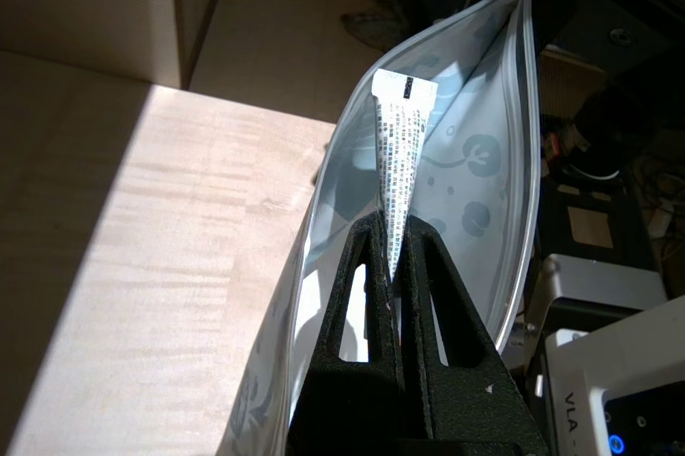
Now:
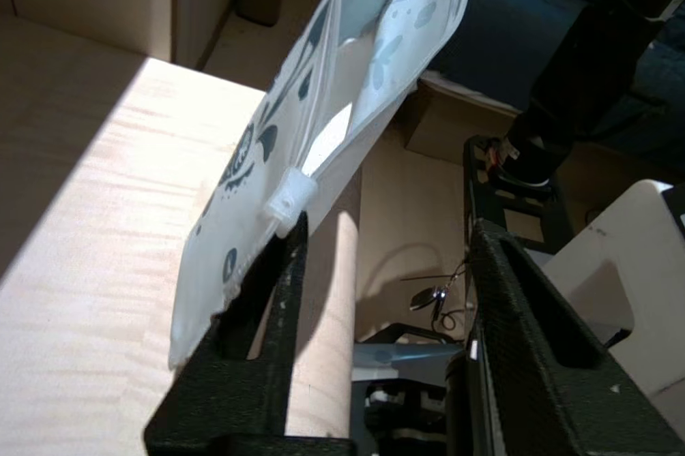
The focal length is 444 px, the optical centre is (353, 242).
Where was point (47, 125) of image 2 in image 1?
[41, 205]
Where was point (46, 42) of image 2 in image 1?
[28, 81]
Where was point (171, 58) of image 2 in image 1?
[182, 83]
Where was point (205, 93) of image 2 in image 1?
[227, 128]
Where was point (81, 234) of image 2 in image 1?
[99, 362]
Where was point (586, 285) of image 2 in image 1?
out of view
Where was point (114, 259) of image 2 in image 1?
[141, 393]
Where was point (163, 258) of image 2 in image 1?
[199, 383]
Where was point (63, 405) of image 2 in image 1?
out of view
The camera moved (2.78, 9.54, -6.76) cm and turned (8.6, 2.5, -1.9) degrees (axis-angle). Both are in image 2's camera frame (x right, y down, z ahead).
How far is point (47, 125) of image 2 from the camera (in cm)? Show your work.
Match in image 1: (41, 205)
Lens distortion: small
Corrected for the turn = (41, 205) rotated by (-8.6, -2.5, 1.9) degrees = (12, 261)
Parallax in y = 261 − 125 = 136 px
Pixels from centre = 261 − 242 = 19 px
Depth = (focal length × move down − pixels from centre × move ahead) / parallax = (444 × 9.54 − 19 × (-6.76)) / 136 = (4235.76 − (-128.44)) / 136 = 4364.2 / 136 = 32.1 cm
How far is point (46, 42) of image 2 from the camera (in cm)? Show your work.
Match in image 1: (28, 81)
Lens distortion: small
Corrected for the turn = (28, 81) rotated by (-8.6, -2.5, 1.9) degrees = (17, 138)
Parallax in y = 138 − 42 = 96 px
Pixels from centre = 138 − 242 = -104 px
Depth = (focal length × move down − pixels from centre × move ahead) / parallax = (444 × 9.54 − (-104) × (-6.76)) / 96 = (4235.76 − 703.04) / 96 = 3532.72 / 96 = 36.8 cm
